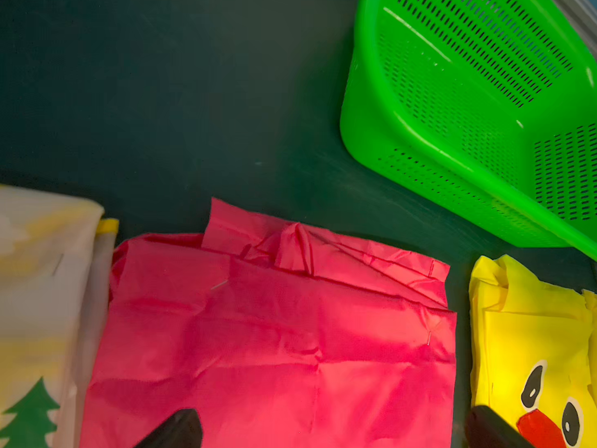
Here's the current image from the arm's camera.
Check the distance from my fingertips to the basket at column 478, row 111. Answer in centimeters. 38.7 centimeters
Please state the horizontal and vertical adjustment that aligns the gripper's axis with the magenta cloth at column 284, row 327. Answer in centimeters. left by 3.6 centimeters, down by 4.3 centimeters
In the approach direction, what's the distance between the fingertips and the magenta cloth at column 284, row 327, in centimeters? 8.0 centimeters
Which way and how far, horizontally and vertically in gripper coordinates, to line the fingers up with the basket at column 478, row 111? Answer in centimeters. right by 18.6 centimeters, up by 6.9 centimeters
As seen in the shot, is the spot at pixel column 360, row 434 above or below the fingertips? below
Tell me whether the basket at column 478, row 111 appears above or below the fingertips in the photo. above
